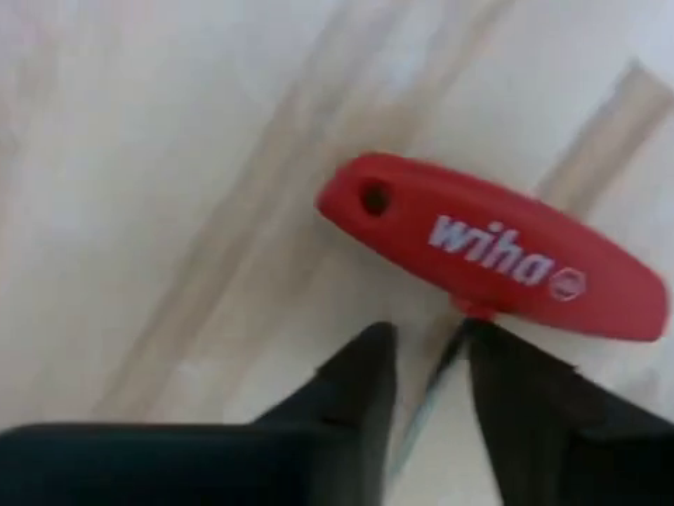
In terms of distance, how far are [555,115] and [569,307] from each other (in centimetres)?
4.0

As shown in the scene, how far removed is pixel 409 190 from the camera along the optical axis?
7.8 cm

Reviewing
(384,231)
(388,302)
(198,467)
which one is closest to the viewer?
(198,467)

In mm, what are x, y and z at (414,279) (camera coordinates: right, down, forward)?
(18, 6, 100)

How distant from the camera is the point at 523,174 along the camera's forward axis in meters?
0.09

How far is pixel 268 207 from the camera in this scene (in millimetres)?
103

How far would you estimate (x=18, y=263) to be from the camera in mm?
112

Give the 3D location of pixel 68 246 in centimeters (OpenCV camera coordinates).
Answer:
(-6.1, -0.1, 11.0)

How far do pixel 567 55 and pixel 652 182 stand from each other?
1.30 inches

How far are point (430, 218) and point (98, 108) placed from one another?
7.5 centimetres

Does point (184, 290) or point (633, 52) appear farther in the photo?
point (184, 290)

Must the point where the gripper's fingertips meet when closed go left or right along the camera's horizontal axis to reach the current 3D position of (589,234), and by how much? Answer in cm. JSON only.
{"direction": "right", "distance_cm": 2.4}

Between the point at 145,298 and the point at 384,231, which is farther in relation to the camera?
the point at 145,298

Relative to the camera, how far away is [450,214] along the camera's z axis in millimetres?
78

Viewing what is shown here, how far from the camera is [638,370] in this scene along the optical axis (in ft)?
0.33

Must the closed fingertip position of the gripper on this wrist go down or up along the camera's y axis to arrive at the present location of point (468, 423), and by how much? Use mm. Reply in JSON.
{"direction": "down", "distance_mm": 22}

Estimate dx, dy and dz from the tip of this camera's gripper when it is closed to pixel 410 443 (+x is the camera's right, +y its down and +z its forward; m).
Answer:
(-0.003, 0.027, 0.004)

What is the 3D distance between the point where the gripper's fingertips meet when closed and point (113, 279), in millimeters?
75

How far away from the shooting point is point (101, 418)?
0.12 m

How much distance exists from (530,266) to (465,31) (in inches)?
1.95

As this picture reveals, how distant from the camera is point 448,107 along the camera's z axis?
9.3 cm

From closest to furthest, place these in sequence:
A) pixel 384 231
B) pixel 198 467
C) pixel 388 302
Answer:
pixel 198 467, pixel 384 231, pixel 388 302

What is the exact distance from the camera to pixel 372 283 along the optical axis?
10.2 cm

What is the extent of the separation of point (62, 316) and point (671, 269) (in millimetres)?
142

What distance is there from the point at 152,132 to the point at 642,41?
4.12 inches

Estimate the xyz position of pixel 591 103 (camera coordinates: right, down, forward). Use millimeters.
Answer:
(53, -31, 90)

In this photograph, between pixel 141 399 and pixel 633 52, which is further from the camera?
pixel 141 399
